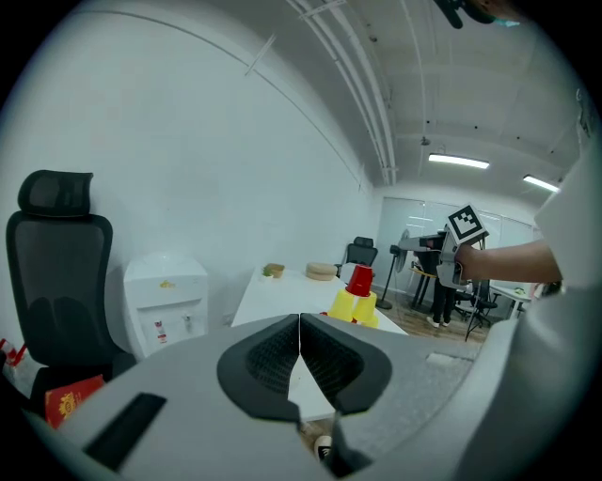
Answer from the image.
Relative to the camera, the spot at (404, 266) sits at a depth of 306 centimeters.
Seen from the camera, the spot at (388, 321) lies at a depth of 49 centimeters.
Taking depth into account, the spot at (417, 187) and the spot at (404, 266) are 208 centimeters apart.
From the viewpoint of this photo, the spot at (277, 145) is 96 centimeters away.
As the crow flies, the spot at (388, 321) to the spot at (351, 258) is 205 centimeters.
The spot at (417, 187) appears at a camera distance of 295 centimeters.
